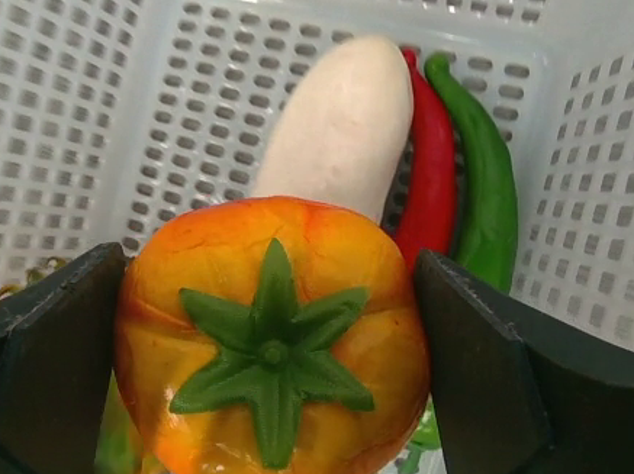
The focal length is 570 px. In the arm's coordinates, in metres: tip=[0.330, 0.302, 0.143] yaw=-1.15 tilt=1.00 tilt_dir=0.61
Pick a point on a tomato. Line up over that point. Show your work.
Tomato: pixel (273, 351)
Going straight down, the gripper lands at: (271, 264)
Offset right in the picture: about 0.012 m
Offset up in the picture: about -0.015 m
Picture right, in the arm's axes = (cos(yaw), sin(yaw)) = (cos(-1.15), sin(-1.15)) = (0.408, -0.913)
Picture up, in the arm's axes = (-sin(yaw), cos(yaw)) = (0.913, 0.408)
Move = offset right * picture right + offset up * picture up = 0.012 * (0.408, -0.913) + (-0.015) * (0.913, 0.408) = (-0.009, -0.017) m
Target = tip + move = (0.330, 0.302) + (-0.009, -0.017) = (0.321, 0.285) m
Distance to move = sqrt((-0.009)^2 + (-0.017)^2) = 0.019 m
Already lined up (within 0.02 m)? 0.019 < 0.02, so yes
